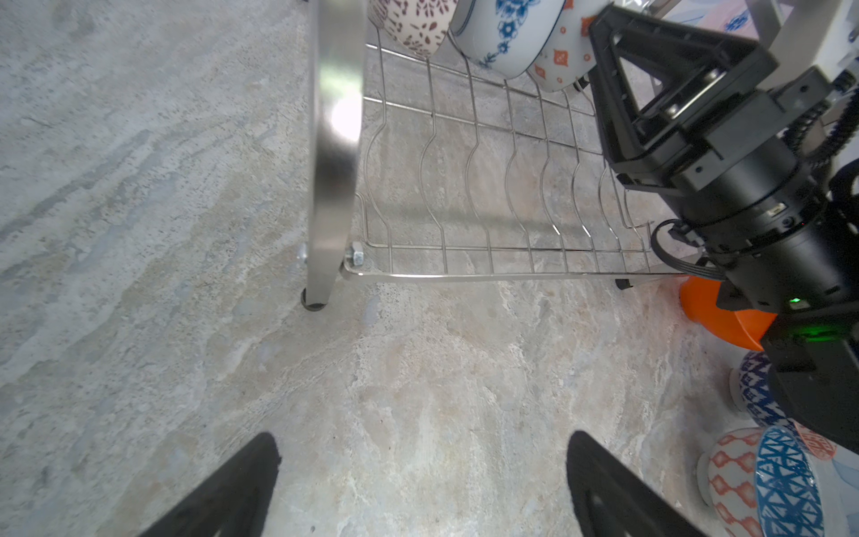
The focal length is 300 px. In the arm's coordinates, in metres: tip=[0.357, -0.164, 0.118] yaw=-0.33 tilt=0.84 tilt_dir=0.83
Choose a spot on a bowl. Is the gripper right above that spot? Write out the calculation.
Bowl: at (499, 30)
Going straight down, the gripper lands at: (356, 406)
Error right in the picture ≈ 0.052 m
Error up in the picture ≈ 0.197 m
Picture right, in the arm's axes = (cos(yaw), sin(yaw)) = (cos(-0.33), sin(-0.33)) = (0.946, -0.324)
Picture up, in the arm's axes = (-sin(yaw), cos(yaw)) = (0.324, 0.946)
Move = error right × picture right + error up × picture up = 0.052 × (0.946, -0.324) + 0.197 × (0.324, 0.946) = (0.113, 0.170) m
New position = tip + move = (0.357, -0.164) + (0.113, 0.170) = (0.470, 0.006) m
Length of the move = √(0.113² + 0.170²) = 0.204 m
Lined up (within 0.02 m)? 0.204 ≥ 0.02, so no
